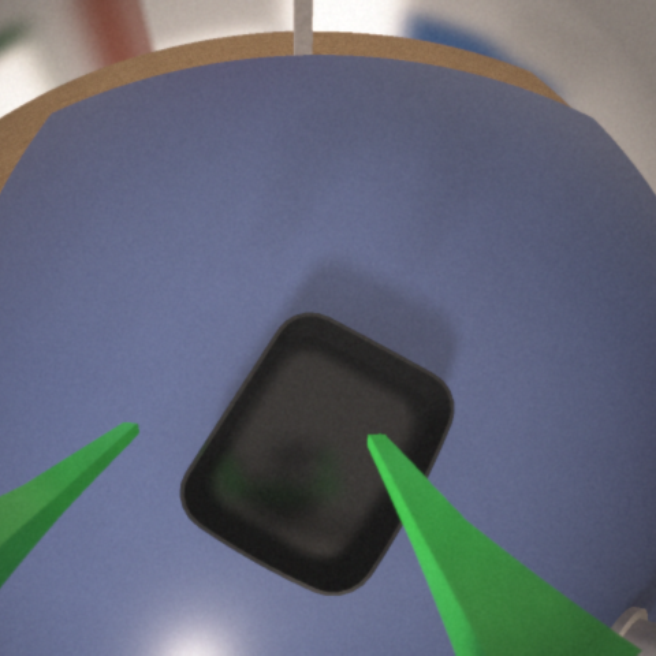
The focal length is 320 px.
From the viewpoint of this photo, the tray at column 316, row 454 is twenty centimetres away.
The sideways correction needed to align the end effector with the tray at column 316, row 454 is three centimetres right.
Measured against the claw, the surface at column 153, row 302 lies left.
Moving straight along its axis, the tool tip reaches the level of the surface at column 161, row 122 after twenty-eight centimetres.
